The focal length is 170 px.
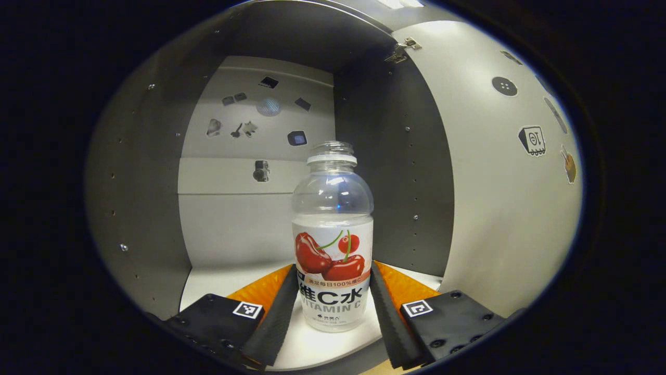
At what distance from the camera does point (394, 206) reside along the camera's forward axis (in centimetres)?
29.5

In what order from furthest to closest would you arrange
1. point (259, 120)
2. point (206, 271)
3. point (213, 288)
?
point (259, 120) > point (206, 271) > point (213, 288)

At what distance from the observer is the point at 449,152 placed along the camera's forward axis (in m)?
0.20

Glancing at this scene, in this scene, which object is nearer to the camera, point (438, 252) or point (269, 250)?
point (438, 252)

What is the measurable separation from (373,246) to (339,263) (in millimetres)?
262

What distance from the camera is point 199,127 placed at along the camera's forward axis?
24.4 centimetres

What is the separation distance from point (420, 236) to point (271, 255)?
1.007 feet

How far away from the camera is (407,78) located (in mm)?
234

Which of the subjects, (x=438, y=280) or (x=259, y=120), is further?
(x=259, y=120)

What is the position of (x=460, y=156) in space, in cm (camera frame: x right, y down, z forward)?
(17.5, -5.2, 17.3)

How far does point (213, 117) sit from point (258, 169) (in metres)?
0.18

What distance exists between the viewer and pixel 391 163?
0.30m

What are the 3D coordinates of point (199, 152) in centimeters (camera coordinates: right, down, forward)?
(-26.7, -8.6, 24.8)

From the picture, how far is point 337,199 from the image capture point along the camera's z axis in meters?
0.11

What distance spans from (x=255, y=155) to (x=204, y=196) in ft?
0.47

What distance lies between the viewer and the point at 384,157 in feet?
1.02

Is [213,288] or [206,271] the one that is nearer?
[213,288]

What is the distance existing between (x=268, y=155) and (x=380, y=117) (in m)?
0.26

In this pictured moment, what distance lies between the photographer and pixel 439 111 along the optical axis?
0.19m

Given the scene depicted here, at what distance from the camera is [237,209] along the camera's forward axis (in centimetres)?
29.3

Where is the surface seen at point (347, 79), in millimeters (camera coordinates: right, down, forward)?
(45, -372, 391)

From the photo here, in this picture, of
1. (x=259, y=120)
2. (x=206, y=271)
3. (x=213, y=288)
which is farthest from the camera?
(x=259, y=120)

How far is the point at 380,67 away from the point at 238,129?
37.2 centimetres
